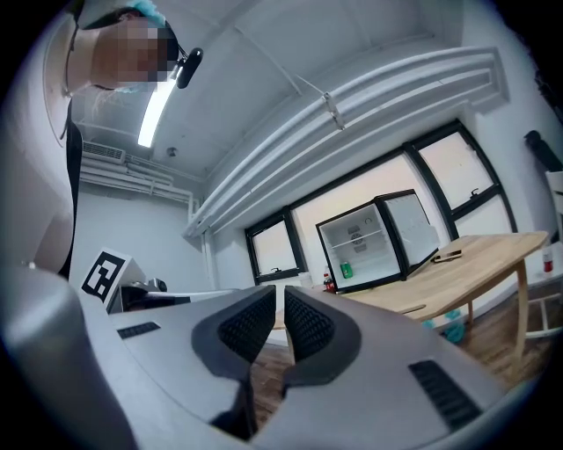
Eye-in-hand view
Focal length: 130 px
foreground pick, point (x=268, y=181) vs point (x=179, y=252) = point (x=268, y=181)
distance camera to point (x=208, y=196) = 8.3 feet
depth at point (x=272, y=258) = 6.4 feet
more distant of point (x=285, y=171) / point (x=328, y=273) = point (x=285, y=171)
